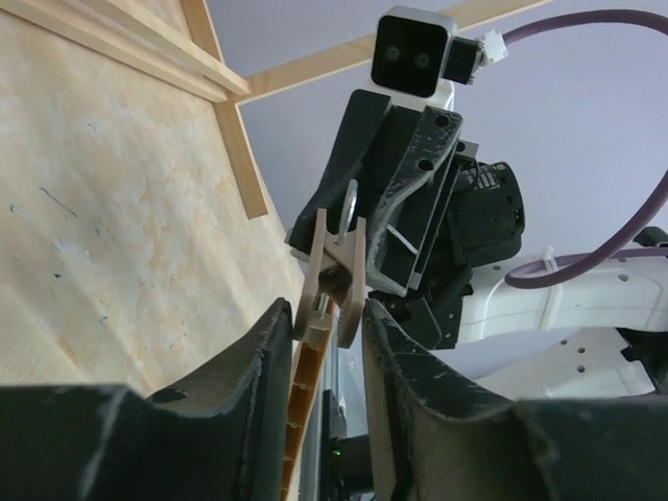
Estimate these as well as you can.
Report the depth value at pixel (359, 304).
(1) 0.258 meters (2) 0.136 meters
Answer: 2
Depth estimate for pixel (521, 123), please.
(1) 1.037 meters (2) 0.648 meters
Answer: 2
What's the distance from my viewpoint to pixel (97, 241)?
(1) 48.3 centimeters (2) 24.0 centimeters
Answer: 2
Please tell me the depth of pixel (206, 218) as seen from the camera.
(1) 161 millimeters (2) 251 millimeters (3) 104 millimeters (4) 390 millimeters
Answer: 4
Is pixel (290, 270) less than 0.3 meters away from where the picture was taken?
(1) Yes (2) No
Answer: 2
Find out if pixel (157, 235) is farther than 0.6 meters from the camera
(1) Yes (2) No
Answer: 2
